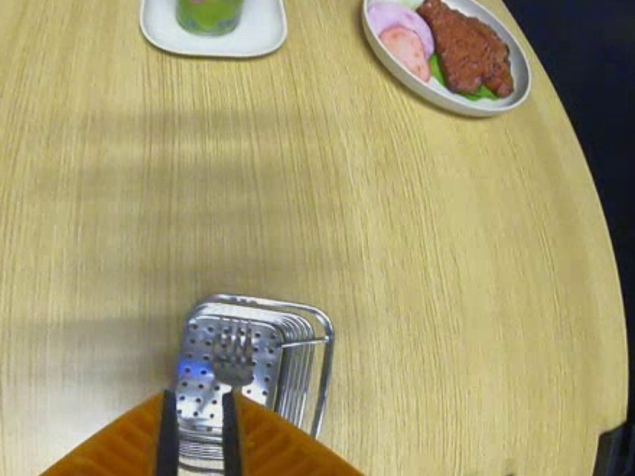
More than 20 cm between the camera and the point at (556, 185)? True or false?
true

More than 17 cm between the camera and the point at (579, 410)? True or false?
true

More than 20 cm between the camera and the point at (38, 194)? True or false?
true

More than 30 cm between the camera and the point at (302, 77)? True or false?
true

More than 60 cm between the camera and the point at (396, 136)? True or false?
false

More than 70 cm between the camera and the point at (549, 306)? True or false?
false

